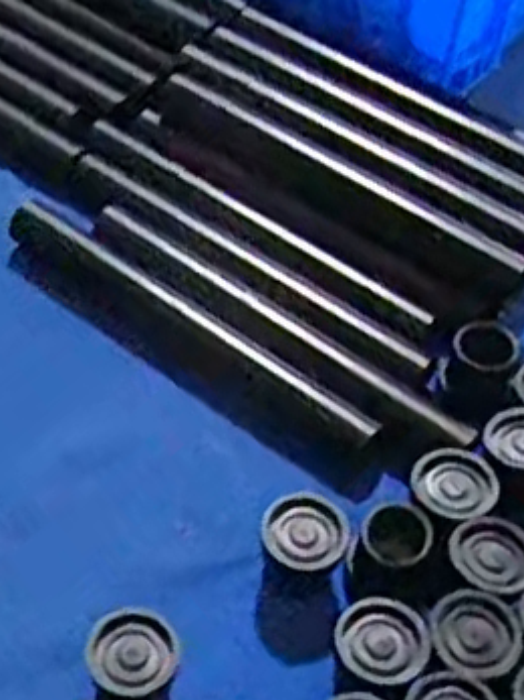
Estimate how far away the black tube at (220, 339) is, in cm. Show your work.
Endpoints: (13, 215), (375, 439)
Actual size ≈ 20.8 cm
Size in pixels = √((375 - 13)² + (439 - 215)²) = 426 px
Focal length ≈ 1140 px
Distance = focal length · actual size / size in pixels = 1140 · 20.8 / 426 = 55.7 cm
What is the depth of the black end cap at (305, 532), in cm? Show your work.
Endpoints: (259, 532), (350, 531)
Actual size ≈ 3.8 cm
Size in pixels = √((350 - 259)² + (532 - 531)²) = 91 px
Distance = focal length · actual size / size in pixels = 1140 · 3.8 / 91 = 47.6 cm
